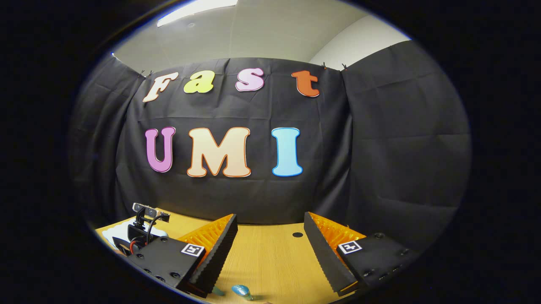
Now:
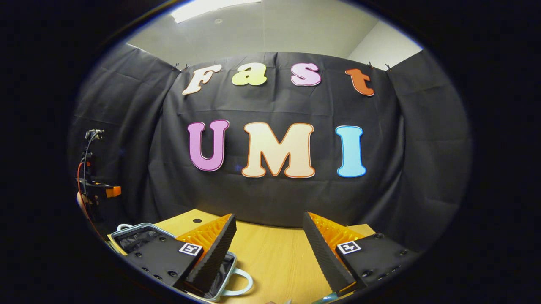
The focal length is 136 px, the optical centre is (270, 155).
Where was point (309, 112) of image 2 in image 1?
[247, 117]
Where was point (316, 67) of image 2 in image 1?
[261, 72]
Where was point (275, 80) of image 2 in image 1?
[221, 87]
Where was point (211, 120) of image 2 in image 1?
[162, 127]
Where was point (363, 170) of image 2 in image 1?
[299, 169]
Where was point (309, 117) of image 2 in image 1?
[247, 121]
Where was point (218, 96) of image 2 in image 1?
[170, 103]
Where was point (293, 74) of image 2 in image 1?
[238, 80]
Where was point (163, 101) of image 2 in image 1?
[127, 108]
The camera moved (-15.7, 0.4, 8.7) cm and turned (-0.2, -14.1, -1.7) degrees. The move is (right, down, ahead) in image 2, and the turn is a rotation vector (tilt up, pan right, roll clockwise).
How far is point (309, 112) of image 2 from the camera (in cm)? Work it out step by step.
In image 1: (247, 117)
Lens distortion: too large to triangulate
Depth by eye ~ 70.1 cm
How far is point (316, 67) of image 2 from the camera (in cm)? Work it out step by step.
In image 1: (261, 72)
Lens distortion: too large to triangulate
Depth by eye ~ 72.8 cm
